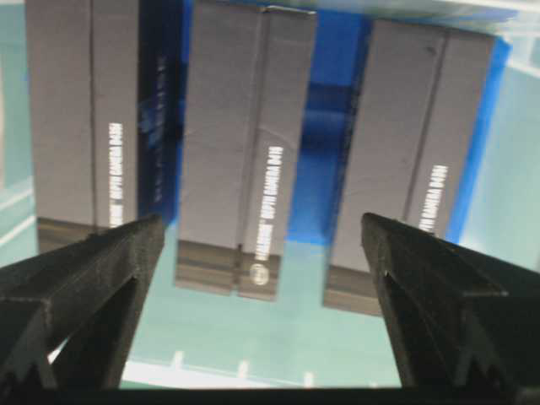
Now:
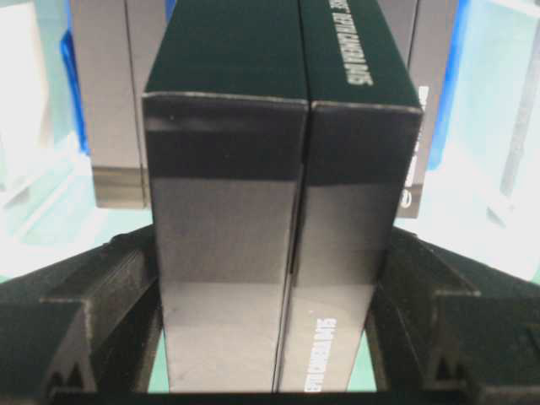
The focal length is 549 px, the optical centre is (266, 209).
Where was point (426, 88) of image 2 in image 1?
[445, 168]
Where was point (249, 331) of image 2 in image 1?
out of view
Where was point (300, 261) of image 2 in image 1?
out of view
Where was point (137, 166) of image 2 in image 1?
[90, 223]
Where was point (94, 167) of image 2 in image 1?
[41, 219]
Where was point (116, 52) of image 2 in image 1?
[76, 89]
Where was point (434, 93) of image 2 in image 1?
[455, 174]
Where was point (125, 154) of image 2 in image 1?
[76, 208]
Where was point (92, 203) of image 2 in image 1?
hidden
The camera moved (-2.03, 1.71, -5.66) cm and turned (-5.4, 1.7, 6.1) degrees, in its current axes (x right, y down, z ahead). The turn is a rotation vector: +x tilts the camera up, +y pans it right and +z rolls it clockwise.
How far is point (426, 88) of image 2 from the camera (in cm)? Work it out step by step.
Match in image 1: (445, 168)
Lens distortion: small
Without the rotation = (445, 168) rotated by (5.4, -1.7, -6.1) degrees = (421, 98)
Disparity in y = 98 - 88 = 10 px
Pixels from centre = 98 - 209 = -111 px
Depth = (focal length * move down - pixels from centre * move ahead) / disparity = (549 * 1.71 - (-111) * (-5.66)) / 10 = (938.79 - 628.26) / 10 = 310.53 / 10 = 31.1 cm
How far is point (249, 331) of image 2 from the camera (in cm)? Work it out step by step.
Match in image 1: out of view, so can't triangulate
Estimated depth: about 13.7 cm
